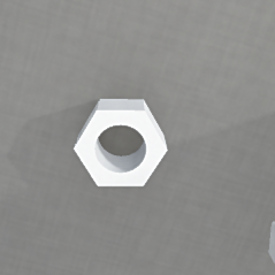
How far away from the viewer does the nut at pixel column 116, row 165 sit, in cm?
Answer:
Roughly 17.3 cm from the viewpoint.
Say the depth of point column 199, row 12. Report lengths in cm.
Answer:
It's 16.0 cm away.
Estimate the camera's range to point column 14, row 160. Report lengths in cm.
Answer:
It's about 18.2 cm away.
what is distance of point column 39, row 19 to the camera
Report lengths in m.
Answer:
0.160 m from the camera.
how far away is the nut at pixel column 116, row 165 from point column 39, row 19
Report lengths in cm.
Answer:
Roughly 6.8 cm in a straight line.
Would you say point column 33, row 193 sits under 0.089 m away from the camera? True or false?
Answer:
False.
